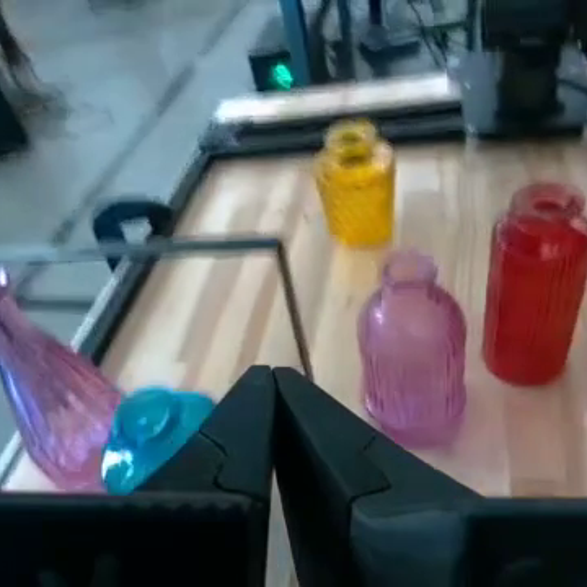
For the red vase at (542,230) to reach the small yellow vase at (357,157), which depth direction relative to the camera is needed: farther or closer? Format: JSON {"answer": "farther"}
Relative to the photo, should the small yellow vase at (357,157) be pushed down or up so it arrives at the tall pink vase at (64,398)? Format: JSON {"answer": "down"}
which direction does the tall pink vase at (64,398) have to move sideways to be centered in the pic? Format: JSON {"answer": "right"}
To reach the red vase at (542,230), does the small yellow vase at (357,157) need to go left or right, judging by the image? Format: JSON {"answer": "right"}
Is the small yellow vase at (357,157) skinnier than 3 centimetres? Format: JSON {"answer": false}
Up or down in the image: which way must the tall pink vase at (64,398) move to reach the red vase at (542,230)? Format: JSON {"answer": "up"}
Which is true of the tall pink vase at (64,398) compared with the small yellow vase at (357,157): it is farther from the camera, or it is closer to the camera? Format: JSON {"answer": "closer"}
